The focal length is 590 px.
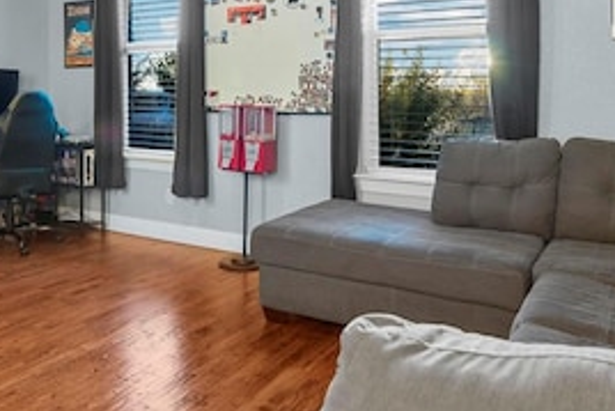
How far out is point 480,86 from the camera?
3.27m

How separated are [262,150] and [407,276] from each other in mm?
1567

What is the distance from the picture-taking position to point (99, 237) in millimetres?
4551

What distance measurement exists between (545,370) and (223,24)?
3685 mm

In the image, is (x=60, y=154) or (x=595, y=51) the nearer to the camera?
(x=595, y=51)

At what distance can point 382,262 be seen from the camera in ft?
8.52

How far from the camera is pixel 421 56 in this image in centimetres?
340

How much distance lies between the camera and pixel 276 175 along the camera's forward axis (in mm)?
3946

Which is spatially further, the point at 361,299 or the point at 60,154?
the point at 60,154

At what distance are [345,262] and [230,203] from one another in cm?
166

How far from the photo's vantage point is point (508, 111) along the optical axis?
3050 mm

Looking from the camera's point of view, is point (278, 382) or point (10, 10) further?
point (10, 10)

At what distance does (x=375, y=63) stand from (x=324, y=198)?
91 cm

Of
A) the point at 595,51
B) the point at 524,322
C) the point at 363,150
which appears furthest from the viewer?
the point at 363,150

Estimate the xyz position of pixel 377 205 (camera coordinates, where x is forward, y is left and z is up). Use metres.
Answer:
(3.43, -0.39, 0.02)

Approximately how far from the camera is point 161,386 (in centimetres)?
236

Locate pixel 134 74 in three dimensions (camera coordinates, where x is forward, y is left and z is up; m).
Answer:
(4.55, 1.41, 1.06)

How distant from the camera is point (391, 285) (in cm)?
261

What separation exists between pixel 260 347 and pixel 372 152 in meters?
1.46

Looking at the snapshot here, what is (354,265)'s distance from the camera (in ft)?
8.74

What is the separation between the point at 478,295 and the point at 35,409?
168 centimetres

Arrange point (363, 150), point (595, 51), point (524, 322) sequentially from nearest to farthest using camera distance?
1. point (524, 322)
2. point (595, 51)
3. point (363, 150)

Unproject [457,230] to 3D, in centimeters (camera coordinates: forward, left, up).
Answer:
(285, -69, -9)
